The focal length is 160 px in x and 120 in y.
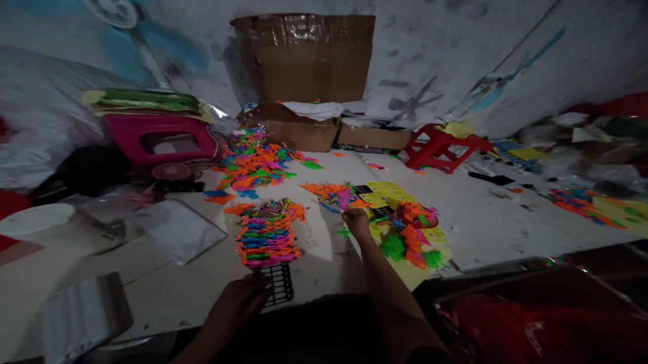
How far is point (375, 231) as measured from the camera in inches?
21.33

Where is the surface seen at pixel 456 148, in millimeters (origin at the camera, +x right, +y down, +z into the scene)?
(1219, -393, 1401)

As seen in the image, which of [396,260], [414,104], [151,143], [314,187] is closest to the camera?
[396,260]

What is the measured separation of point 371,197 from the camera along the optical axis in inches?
26.50

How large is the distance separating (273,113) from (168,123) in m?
0.38

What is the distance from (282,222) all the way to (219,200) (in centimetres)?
30.5

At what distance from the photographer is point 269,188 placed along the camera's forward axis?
2.148 ft

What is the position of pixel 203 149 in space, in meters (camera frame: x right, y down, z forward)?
(-0.464, -0.177, 0.656)

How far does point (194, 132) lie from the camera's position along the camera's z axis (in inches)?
24.24

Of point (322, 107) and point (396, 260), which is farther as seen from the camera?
point (322, 107)

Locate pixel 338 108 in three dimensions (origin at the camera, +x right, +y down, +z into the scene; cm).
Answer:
(9.8, -44.7, 73.7)

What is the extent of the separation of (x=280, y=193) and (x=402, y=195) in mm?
551

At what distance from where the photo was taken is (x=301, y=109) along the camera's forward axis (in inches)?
26.62

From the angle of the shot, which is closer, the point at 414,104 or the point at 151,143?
the point at 151,143

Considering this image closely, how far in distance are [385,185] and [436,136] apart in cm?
49.3

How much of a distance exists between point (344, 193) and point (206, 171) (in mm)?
595

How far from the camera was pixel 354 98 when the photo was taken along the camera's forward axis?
802mm

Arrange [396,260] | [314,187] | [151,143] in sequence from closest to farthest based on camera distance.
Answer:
[396,260], [314,187], [151,143]

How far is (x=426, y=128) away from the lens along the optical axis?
0.95 metres

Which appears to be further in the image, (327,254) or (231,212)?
(231,212)

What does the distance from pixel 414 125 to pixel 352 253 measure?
1.05 metres

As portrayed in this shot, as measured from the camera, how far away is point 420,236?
0.53 m

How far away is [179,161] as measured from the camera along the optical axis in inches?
25.26
